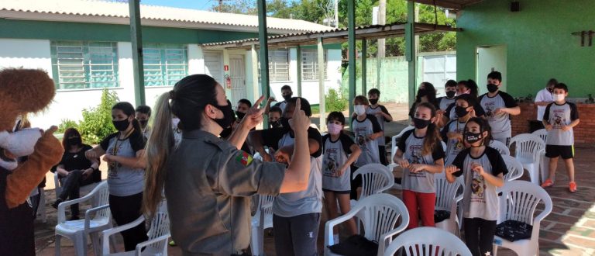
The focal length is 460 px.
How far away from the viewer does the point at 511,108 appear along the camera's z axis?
592 centimetres

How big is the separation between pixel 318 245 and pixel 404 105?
1786 centimetres

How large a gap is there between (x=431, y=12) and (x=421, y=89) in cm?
2396

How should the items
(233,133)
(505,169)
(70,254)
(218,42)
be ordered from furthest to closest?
(218,42), (70,254), (505,169), (233,133)

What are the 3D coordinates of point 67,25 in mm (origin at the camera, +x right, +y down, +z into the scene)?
(-6287, -2810, 12555)

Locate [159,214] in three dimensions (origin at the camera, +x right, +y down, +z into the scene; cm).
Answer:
(-112, 70, 372)

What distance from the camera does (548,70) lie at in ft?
34.9

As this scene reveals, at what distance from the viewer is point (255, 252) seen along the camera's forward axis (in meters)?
4.02

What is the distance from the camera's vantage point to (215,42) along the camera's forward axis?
16125 mm

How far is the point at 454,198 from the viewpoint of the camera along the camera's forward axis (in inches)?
171

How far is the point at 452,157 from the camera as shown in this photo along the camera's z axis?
5.11 metres

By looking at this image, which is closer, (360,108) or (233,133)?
(233,133)

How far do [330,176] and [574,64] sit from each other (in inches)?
336

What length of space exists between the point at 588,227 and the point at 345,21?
29.1 m

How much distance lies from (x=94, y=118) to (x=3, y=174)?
36.9ft

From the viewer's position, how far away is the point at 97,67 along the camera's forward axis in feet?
43.6

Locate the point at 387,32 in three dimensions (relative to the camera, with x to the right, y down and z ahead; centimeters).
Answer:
(197, -207, 1001)

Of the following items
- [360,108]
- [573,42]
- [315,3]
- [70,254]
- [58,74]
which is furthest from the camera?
[315,3]

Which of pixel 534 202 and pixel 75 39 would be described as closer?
pixel 534 202

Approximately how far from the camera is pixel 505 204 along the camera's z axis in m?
3.85

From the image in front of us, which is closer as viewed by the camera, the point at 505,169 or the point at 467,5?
the point at 505,169

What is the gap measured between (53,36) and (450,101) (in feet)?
34.7

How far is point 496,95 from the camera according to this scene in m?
6.09
